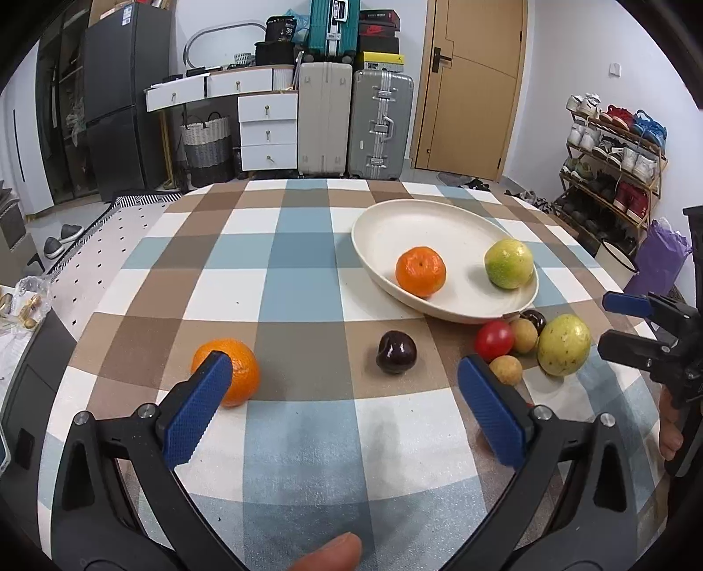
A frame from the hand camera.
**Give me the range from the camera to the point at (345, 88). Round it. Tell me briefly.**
About 1.4 metres from the camera.

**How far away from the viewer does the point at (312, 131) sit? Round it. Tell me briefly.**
1.6 metres.

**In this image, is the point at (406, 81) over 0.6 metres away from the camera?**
yes

